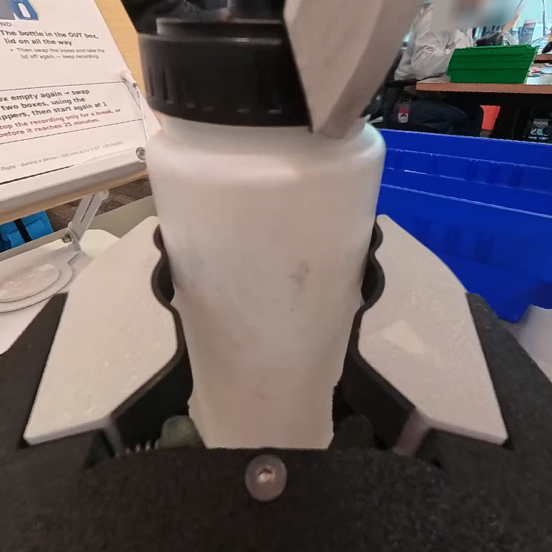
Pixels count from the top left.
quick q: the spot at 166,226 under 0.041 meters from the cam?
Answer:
No.
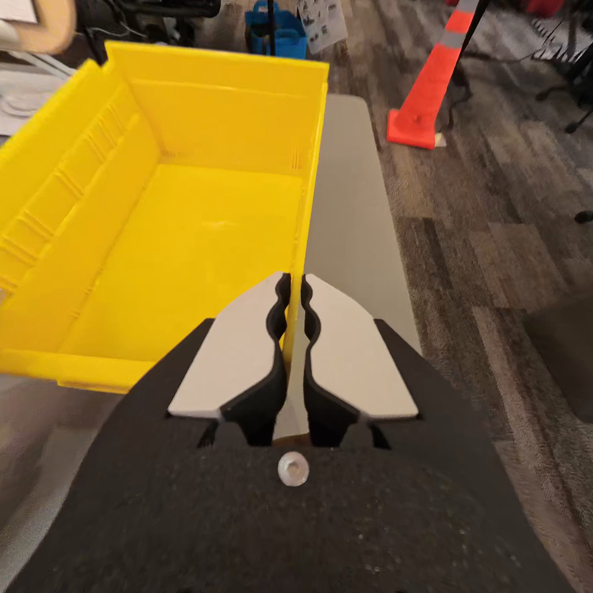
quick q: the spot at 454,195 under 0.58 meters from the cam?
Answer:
No.
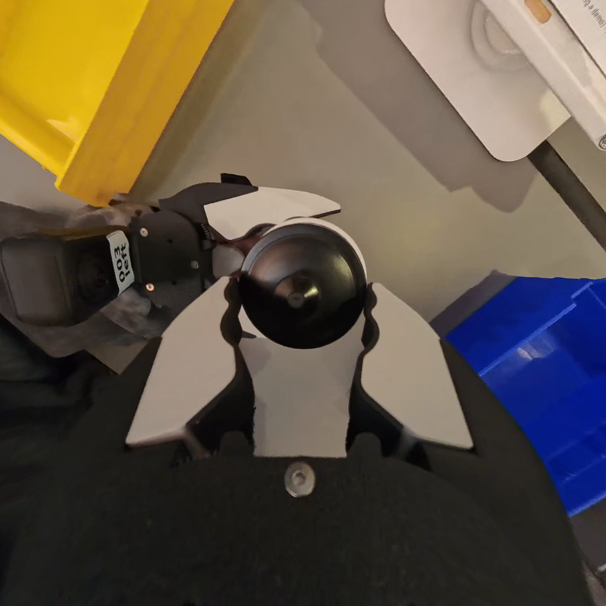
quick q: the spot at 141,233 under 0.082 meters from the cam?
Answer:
No.
